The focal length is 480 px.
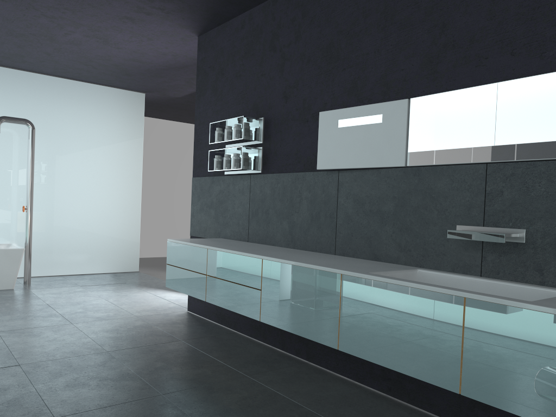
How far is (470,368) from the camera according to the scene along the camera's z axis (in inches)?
101

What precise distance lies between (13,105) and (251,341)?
21.4 feet

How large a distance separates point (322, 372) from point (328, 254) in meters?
1.08

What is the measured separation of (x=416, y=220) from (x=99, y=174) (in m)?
7.57

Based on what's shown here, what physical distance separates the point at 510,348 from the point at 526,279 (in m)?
0.82

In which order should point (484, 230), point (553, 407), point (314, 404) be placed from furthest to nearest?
point (314, 404) > point (484, 230) > point (553, 407)

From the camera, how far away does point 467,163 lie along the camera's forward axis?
3.40m

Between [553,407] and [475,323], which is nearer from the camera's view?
[553,407]

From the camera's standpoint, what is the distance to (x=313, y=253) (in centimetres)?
445

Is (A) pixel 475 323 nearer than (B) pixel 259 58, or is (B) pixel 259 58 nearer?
(A) pixel 475 323

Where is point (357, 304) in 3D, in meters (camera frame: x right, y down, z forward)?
(0.53, 0.57, 3.21)

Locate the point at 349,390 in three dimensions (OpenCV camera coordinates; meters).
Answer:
(0.59, 1.43, 4.01)

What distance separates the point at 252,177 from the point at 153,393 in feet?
8.54

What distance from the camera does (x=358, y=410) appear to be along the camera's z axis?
3.62 m

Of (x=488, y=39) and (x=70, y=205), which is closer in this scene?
(x=488, y=39)

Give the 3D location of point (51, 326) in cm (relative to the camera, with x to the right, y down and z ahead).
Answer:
(-263, 125, 560)

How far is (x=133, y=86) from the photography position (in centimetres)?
963

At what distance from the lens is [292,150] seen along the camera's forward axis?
16.3 feet

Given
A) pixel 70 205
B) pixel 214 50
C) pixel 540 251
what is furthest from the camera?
pixel 70 205

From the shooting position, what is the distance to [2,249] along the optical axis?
7613mm

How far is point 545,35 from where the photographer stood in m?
3.01

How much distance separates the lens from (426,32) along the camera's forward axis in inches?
146

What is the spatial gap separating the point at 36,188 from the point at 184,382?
21.2 ft
